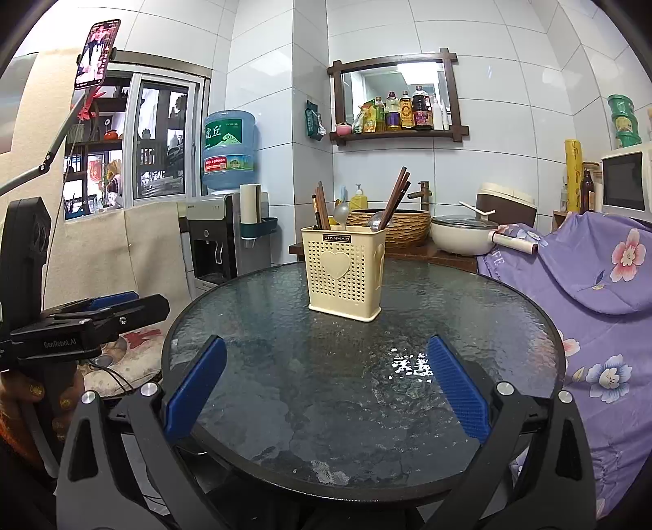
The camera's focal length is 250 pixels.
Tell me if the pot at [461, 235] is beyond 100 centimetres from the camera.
No
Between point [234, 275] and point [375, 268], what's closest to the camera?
Point [375, 268]
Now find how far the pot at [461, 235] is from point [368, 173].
72.6 centimetres
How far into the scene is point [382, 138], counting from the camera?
124.9 centimetres
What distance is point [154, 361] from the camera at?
44.9 centimetres
